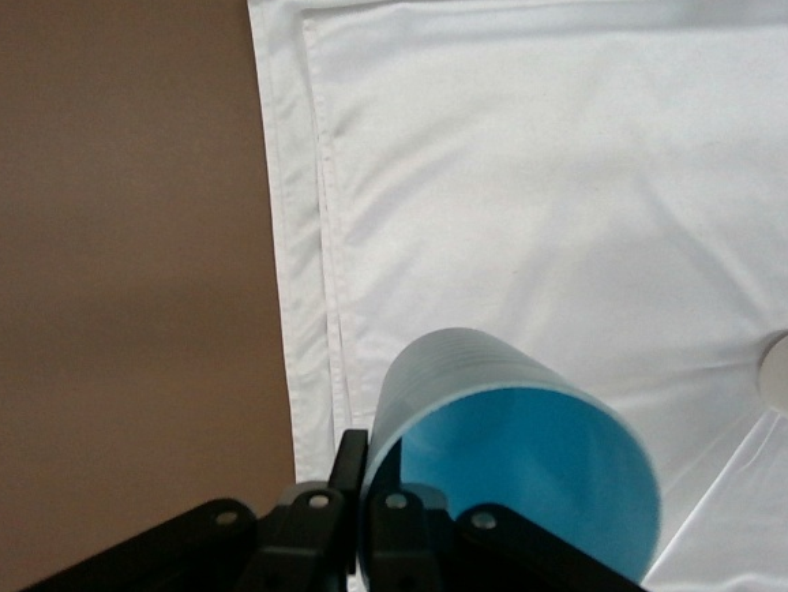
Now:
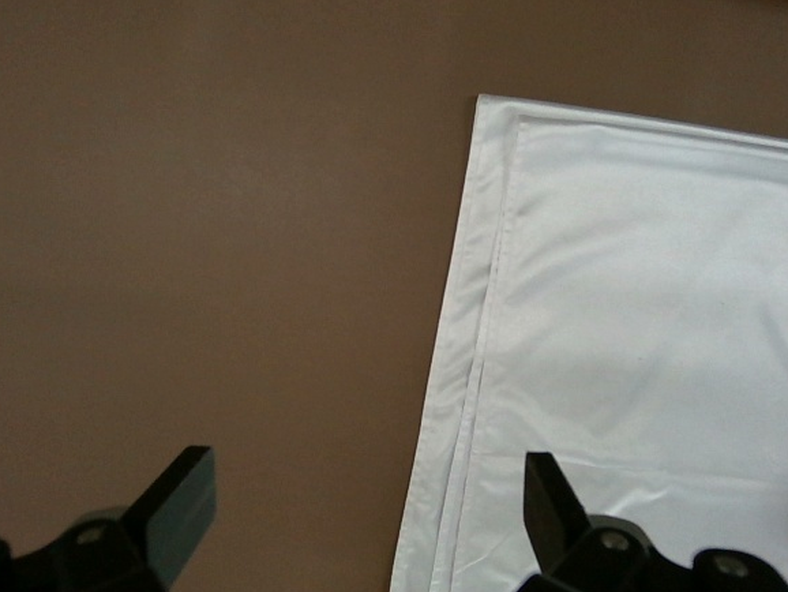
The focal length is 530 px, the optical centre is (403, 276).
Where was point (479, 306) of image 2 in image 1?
[318, 253]
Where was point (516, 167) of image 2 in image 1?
[318, 77]
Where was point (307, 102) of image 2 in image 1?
[41, 50]
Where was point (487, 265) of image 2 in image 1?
[315, 203]
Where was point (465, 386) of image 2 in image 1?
[326, 347]
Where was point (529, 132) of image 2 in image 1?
[318, 31]
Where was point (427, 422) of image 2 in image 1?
[295, 394]
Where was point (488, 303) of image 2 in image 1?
[326, 248]
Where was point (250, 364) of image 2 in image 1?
[77, 377]
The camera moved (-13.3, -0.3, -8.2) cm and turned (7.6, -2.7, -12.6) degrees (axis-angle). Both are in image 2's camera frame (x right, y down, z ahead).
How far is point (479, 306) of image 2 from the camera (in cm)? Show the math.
Same point in image 1: (318, 253)
Lens distortion: small
With the camera's turn undone = (318, 253) rotated by (-7.6, 2.7, 12.6) degrees = (343, 308)
Parallax in x = 343 - 479 = -136 px
Pixels from centre = 343 - 403 = -60 px
Depth = (focal length · move right - pixels from centre · move ahead) / parallax = (530 · (-13.3) - (-60) · (-8.2)) / (-136) = (-7049 - 492) / (-136) = -7541 / (-136) = 55.4 cm
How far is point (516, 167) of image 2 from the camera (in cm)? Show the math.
Same point in image 1: (318, 77)
Lens distortion: small
With the camera's turn undone = (318, 77) rotated by (-7.6, 2.7, 12.6) degrees = (382, 144)
Parallax in x = 382 - 516 = -134 px
Pixels from centre = 382 - 403 = -21 px
Depth = (focal length · move right - pixels from centre · move ahead) / parallax = (530 · (-13.3) - (-21) · (-8.2)) / (-134) = (-7049 - 172.2) / (-134) = -7221.2 / (-134) = 53.9 cm
